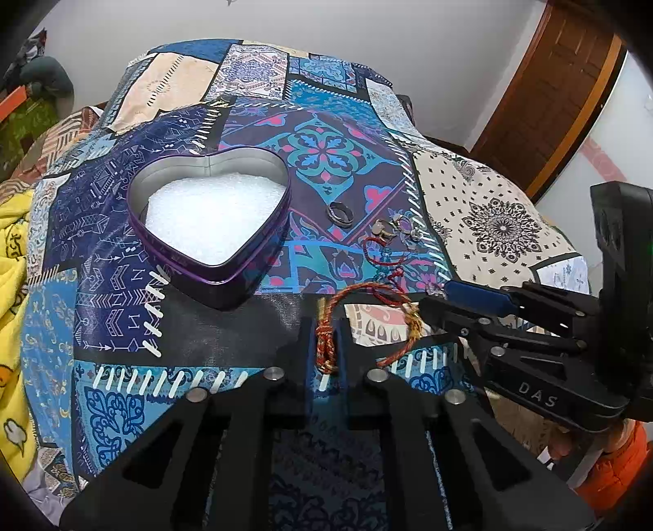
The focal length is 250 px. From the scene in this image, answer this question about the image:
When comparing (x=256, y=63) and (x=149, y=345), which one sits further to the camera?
(x=256, y=63)

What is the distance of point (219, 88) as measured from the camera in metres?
0.395

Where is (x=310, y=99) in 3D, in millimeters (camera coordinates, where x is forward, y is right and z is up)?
(469, -37, 361)

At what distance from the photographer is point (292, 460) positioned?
80 mm

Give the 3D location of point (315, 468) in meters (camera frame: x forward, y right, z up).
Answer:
(0.081, -0.005, -0.087)

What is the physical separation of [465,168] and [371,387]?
0.345 m

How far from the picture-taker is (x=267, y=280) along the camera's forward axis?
13.3cm

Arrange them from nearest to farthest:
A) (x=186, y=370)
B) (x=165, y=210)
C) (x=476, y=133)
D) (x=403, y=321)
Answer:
(x=186, y=370) → (x=165, y=210) → (x=403, y=321) → (x=476, y=133)

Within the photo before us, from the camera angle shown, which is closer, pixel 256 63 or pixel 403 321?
pixel 403 321

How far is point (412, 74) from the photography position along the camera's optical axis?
1223mm

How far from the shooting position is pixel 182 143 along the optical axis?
17.2cm

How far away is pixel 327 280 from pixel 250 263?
0.050 m

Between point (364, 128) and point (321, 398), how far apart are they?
0.898ft

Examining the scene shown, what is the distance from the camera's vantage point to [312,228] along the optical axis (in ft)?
0.541

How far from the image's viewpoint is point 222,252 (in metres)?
0.101

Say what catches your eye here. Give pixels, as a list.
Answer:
- braided bracelet [369,323]

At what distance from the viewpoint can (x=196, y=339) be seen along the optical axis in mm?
102

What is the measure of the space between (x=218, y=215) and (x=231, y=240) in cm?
2.3
